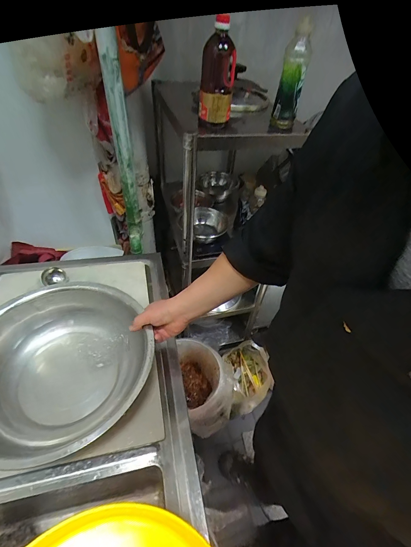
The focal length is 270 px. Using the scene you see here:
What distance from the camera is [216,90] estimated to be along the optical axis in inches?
25.72

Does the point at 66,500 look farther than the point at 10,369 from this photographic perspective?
Yes

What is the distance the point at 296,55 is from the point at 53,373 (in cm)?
93.7

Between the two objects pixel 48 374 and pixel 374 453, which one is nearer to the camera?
pixel 374 453

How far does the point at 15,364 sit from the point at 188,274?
1.900 ft

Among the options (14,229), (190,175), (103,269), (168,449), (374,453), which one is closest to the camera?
(374,453)

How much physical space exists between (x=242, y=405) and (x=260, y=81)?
4.203 ft

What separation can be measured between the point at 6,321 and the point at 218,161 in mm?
1037

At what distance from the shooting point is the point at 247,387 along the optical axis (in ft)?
4.368

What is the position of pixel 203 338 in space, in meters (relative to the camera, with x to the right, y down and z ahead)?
(-0.012, 0.353, 1.472)

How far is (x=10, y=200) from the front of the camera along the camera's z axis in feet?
3.562

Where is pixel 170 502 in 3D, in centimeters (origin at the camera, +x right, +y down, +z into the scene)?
(-6.3, 41.2, 48.8)

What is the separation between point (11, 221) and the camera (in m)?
1.153

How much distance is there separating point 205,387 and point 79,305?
31.43 inches

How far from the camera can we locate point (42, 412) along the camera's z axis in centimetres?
55.0

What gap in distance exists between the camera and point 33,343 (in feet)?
2.065

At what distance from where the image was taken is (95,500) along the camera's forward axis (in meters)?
0.653

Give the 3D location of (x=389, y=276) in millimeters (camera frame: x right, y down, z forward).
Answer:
(140, 3, 207)

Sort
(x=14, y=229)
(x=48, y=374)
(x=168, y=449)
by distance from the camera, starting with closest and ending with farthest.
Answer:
(x=168, y=449) → (x=48, y=374) → (x=14, y=229)

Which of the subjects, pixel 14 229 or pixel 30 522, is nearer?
pixel 30 522

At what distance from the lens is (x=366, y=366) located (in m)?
0.204

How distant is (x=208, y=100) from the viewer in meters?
0.662

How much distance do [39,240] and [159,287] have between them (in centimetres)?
92.7
